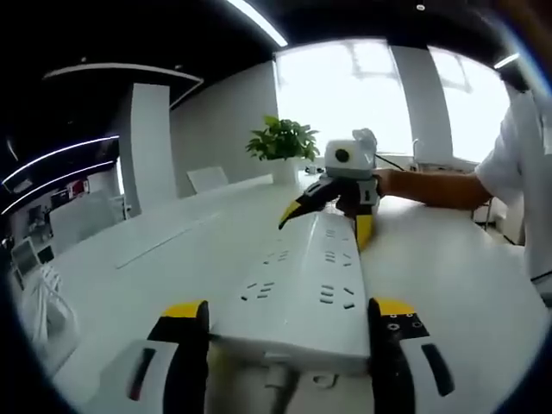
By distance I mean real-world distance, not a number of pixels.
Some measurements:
(1) how far apart the spot at pixel 266,357 and the spot at pixel 184,260
Solution: roughly 20 cm
(2) is the spot at pixel 353,205 further away than 60 cm from cam
Solution: nope
(3) How far into the scene is the spot at pixel 406,314, counting from the camera?
Solution: The spot at pixel 406,314 sits about 7 cm away.
(4) Which one's further back, the spot at pixel 266,357 or the spot at pixel 139,207?
Solution: The farther one is the spot at pixel 139,207.
(5) whether the spot at pixel 372,353 is farther from the viewer than the spot at pixel 356,122
Solution: nope
(6) What is the distance between the camera and the spot at pixel 184,260?
Solution: That's 22 cm.
